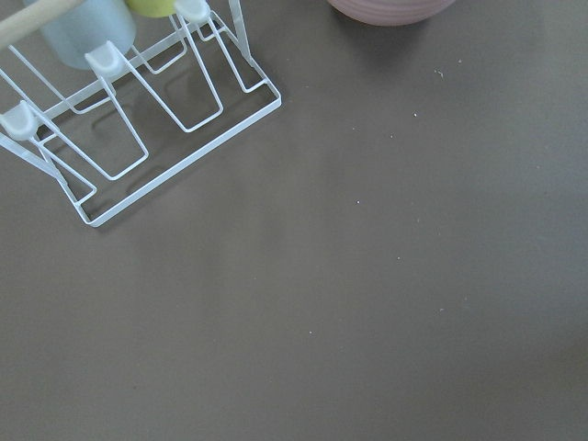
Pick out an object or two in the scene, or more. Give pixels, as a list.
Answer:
- wire rack (139, 119)

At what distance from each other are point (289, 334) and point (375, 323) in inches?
3.11

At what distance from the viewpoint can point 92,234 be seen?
417 millimetres

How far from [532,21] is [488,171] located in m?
0.183

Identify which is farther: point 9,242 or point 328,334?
point 9,242

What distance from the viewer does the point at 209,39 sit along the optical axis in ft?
1.517

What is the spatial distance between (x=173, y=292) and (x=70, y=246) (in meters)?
0.113

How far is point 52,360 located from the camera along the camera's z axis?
391 mm

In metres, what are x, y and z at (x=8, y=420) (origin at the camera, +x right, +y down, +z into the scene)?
(-0.256, 0.177, 0.380)

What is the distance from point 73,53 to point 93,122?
101mm

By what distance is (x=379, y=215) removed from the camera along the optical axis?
0.415 metres

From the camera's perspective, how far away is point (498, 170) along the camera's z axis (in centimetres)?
42.2

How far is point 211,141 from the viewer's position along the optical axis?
428 mm

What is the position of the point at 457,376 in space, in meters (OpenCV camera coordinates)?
(0.146, 0.137, 0.380)

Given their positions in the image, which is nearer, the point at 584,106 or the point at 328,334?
the point at 328,334

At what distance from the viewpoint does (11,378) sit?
15.29 inches

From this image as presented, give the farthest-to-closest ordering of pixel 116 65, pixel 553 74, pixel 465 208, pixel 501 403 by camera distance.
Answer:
pixel 553 74, pixel 465 208, pixel 501 403, pixel 116 65

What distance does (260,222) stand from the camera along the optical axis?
1.365 feet
